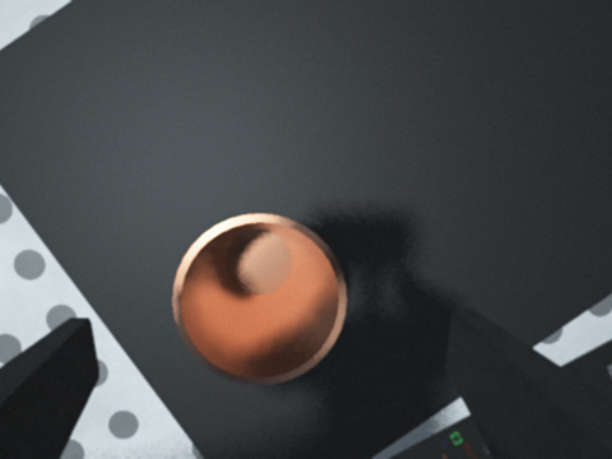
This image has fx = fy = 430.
For this image, determine the depth of the point at x=566, y=338. [inches]
=> 11.9 in
i need the depth for the cup seen at x=259, y=300
[inches]
=> 10.2 in
Give the depth of the point at x=69, y=245 relative to the camera. [inches]
=> 10.2 in
Give me the depth of the point at x=1, y=80. [inches]
=> 9.7 in
What's the distance to the point at x=274, y=449 from the camera position? [inches]
=> 11.1 in
What distance is the point at x=279, y=151 from the camera at? [inches]
=> 10.6 in
Along the viewing direction, how far away is the point at x=54, y=74? [inches]
=> 9.8 in
